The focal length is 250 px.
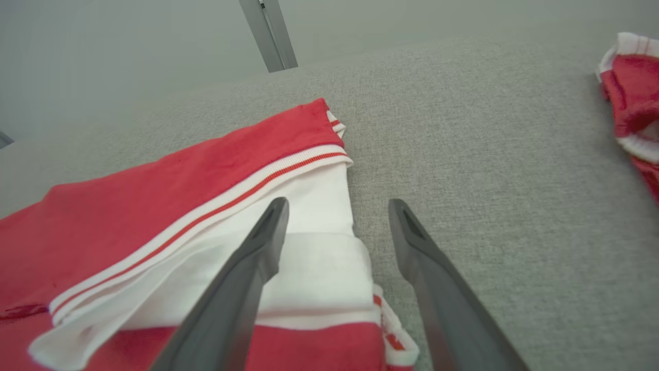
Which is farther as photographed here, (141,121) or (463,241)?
(141,121)

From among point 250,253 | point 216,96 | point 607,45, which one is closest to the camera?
point 250,253

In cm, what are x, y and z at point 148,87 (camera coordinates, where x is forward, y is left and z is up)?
(64.8, 47.2, 25.2)

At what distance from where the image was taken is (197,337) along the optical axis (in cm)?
5.6

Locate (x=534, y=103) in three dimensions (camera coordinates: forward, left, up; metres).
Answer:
(0.166, -0.137, 0.054)

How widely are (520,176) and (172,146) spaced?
0.867 feet

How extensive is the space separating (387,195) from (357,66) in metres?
0.18

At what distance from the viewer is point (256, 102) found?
0.825 feet

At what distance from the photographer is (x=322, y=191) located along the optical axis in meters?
0.14

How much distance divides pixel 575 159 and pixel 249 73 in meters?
0.64

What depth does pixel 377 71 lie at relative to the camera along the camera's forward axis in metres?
0.25

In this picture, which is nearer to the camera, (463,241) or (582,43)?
(463,241)

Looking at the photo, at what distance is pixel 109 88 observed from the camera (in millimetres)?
650

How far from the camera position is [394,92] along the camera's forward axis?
0.21 m

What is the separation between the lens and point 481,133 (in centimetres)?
15.7

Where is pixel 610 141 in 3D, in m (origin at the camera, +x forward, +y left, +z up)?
(0.135, -0.157, 0.024)

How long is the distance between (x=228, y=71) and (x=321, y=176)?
0.59m

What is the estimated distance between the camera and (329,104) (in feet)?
0.71

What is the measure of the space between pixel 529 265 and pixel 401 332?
0.202 ft

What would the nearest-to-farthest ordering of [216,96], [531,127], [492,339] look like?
[492,339] < [531,127] < [216,96]

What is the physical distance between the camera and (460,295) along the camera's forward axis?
0.07m

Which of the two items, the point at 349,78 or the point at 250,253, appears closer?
the point at 250,253

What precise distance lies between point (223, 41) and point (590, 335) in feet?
2.28
